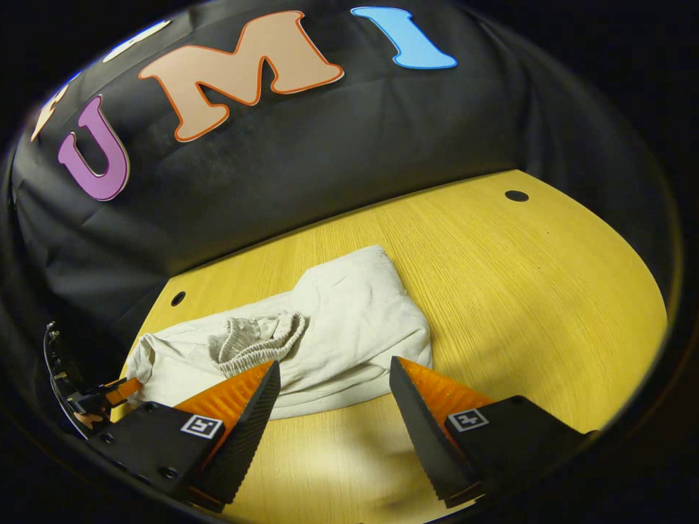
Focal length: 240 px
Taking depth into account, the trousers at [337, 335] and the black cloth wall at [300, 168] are 14.9 inches apart.
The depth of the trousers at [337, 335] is 8.7 inches.
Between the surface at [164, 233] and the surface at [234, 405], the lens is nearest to the surface at [234, 405].
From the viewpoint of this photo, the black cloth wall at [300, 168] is 17.1 inches away.
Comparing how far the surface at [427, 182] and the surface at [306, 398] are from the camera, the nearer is the surface at [306, 398].
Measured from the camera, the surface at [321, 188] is 18.8 inches away.
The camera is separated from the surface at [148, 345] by 11.9 inches.
